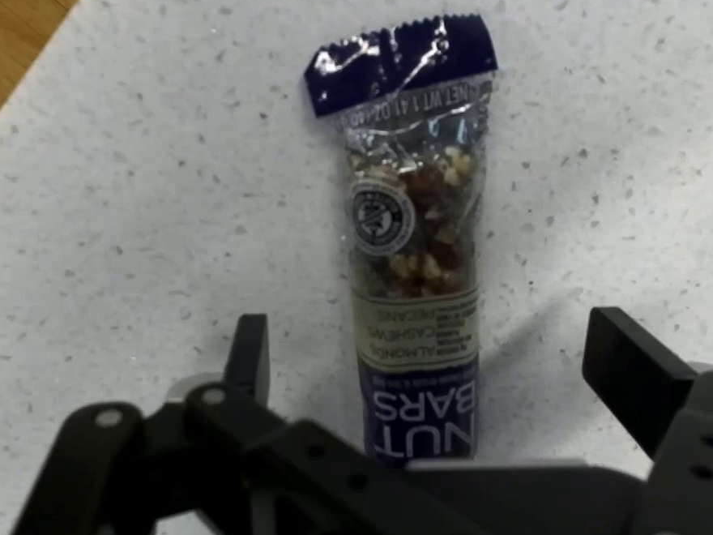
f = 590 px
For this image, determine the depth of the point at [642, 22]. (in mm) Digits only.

153

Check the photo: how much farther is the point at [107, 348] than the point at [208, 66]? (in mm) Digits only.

30

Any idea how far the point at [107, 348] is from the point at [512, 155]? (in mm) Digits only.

129

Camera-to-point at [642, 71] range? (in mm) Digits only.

159

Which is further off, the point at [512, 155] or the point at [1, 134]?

point at [512, 155]

